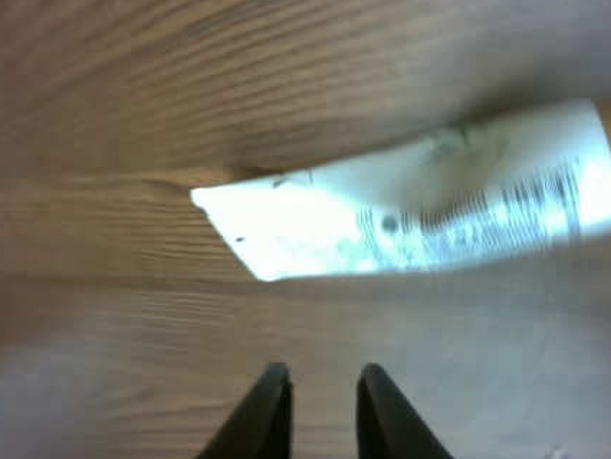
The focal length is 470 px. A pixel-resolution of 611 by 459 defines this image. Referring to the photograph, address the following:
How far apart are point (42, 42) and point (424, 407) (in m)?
0.327

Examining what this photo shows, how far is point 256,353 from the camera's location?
12.15 inches

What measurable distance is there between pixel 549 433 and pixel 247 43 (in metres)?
0.264

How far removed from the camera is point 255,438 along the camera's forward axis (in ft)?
0.213

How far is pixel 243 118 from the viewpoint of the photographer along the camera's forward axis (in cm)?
26.0

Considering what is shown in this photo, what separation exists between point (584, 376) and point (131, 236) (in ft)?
0.925

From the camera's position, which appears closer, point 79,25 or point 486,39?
point 486,39

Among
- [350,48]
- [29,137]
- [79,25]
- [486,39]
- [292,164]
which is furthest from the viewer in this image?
[29,137]

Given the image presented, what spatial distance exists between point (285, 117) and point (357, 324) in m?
0.124

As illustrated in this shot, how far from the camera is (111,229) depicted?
1.063 feet

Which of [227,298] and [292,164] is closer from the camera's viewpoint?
[292,164]

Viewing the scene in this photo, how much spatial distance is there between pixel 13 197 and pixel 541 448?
388mm

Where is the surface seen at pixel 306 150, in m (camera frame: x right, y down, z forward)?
(0.001, -0.043, 0.251)

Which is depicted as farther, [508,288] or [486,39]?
[508,288]

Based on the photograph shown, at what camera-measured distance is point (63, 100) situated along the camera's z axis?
30.4 centimetres

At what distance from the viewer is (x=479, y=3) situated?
19.9cm

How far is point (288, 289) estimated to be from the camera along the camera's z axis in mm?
284

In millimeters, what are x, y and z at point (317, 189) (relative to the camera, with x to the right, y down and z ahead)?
(6, -19, 215)

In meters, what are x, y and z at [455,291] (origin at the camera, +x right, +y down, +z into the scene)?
(0.079, 0.032, 0.243)

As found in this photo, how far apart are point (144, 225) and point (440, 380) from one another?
0.684ft

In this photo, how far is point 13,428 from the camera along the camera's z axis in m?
0.451

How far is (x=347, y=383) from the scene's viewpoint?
0.288 meters

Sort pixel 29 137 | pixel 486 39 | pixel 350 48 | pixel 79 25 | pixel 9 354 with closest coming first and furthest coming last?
pixel 486 39
pixel 350 48
pixel 79 25
pixel 29 137
pixel 9 354
